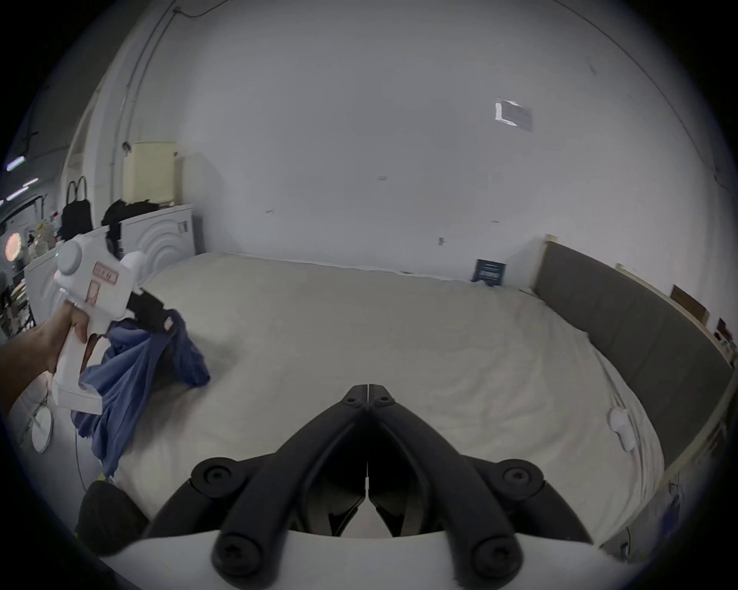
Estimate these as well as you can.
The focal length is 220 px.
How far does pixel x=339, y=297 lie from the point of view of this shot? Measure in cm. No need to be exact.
76 centimetres
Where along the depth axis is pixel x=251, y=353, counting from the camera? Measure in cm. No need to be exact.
45 centimetres
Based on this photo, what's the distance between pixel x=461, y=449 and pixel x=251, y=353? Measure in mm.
480 millimetres
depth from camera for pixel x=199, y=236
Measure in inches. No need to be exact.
51 inches
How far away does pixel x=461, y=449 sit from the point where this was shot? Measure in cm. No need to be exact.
29 centimetres
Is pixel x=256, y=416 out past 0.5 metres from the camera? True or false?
false
